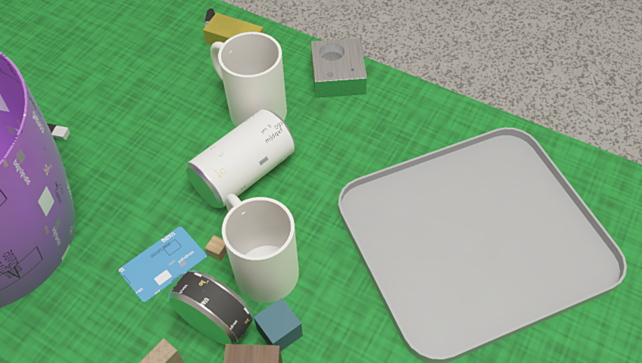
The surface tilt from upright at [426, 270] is 90°.
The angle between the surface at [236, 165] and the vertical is 51°.
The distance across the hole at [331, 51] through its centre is 1.4 inches.
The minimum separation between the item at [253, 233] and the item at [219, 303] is 1.0 inches.
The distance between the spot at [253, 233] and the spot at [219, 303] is 4.4 inches.
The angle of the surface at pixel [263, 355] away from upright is 90°.
